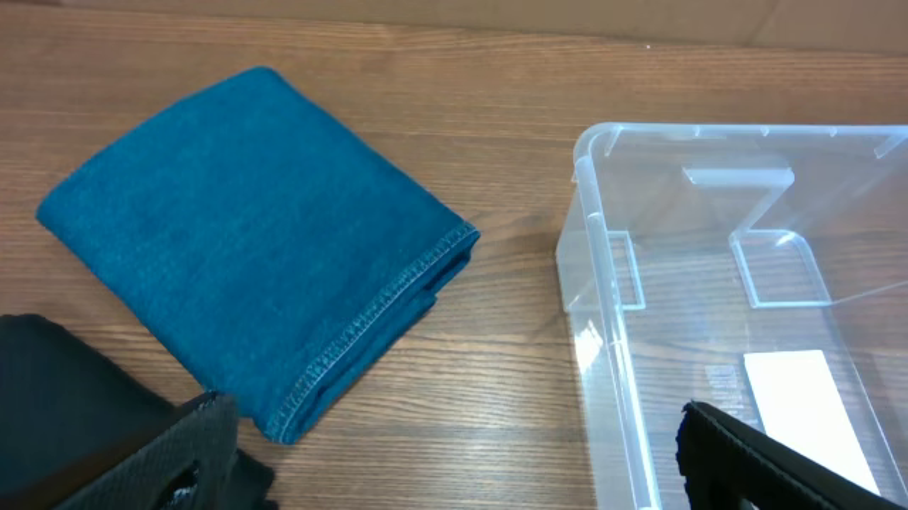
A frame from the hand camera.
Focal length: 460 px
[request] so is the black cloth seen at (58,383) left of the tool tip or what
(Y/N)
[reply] Y
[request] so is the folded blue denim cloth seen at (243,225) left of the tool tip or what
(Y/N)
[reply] Y
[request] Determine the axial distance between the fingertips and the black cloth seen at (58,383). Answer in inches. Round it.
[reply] Close to 7in.
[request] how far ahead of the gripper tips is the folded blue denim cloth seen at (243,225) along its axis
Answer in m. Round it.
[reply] About 0.26m, forward only.
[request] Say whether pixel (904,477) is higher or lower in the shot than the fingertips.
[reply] In the shot, pixel (904,477) appears lower than the fingertips.
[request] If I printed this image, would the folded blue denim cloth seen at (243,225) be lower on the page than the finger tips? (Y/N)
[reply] N.
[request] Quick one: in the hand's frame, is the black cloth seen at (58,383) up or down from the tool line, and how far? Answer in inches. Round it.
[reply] Go 6in down.
